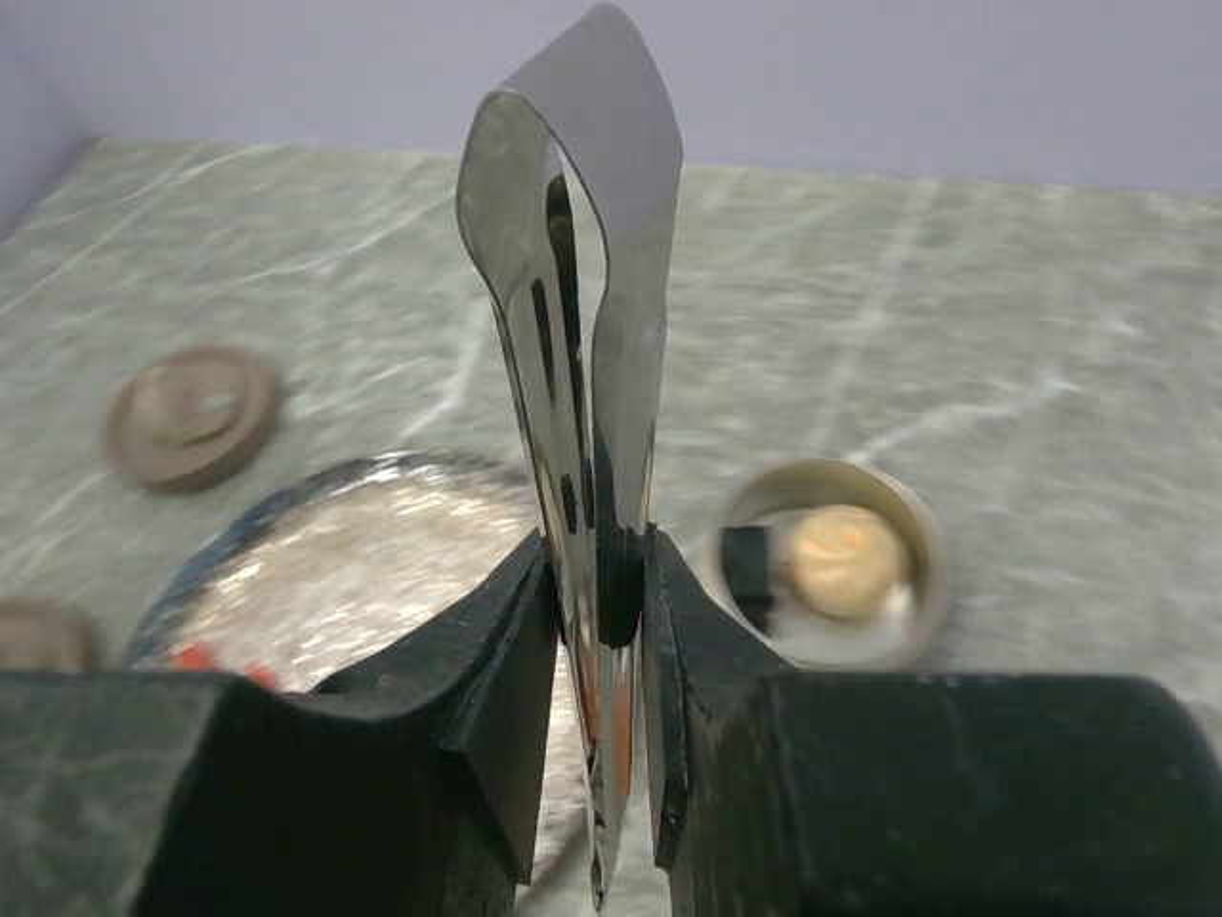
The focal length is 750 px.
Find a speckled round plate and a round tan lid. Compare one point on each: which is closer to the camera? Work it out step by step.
Speckled round plate: pixel (371, 545), depth ~ 43.9 cm
Round tan lid: pixel (193, 419), depth ~ 49.6 cm
Compare the depths: 43.9 < 49.6
Answer: speckled round plate
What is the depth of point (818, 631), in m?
0.386
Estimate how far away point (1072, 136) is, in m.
0.534
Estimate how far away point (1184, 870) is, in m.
0.029
